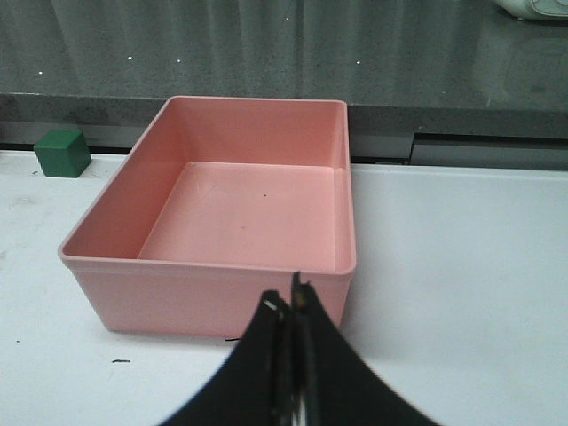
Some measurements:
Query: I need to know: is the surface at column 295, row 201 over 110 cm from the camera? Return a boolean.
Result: False
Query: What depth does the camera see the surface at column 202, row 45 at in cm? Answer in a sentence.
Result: From the lens, the surface at column 202, row 45 is about 78.4 cm away.
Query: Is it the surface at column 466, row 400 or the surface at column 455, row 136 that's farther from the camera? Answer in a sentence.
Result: Comparing the surface at column 455, row 136 and the surface at column 466, row 400, the more distant object is the surface at column 455, row 136.
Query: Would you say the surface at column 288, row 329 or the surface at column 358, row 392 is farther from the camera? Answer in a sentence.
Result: Ranking the surface at column 288, row 329 and the surface at column 358, row 392 by depth, the farther comes out as the surface at column 288, row 329.
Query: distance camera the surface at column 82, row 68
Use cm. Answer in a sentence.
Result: The surface at column 82, row 68 is at a depth of 69.7 cm.
